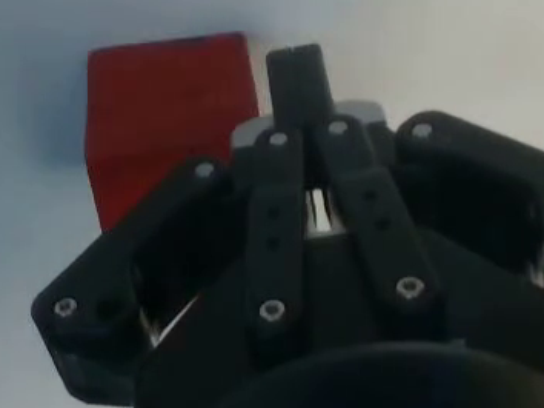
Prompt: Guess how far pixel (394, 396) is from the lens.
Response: It's roughly 4.5in from the lens.

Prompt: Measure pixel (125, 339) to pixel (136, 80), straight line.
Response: My estimate is 4.7in.

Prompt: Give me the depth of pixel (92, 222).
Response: I'd estimate 13.3in.

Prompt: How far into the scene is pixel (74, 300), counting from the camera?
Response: 6.4in.

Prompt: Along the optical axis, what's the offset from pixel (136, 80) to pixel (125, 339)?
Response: -4.1in, approximately.

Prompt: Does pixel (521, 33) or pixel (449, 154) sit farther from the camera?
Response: The more distant is pixel (521, 33).

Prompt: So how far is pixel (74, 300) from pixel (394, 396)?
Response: Roughly 2.7in in a straight line.

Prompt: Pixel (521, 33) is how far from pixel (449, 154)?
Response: approx 5.2in

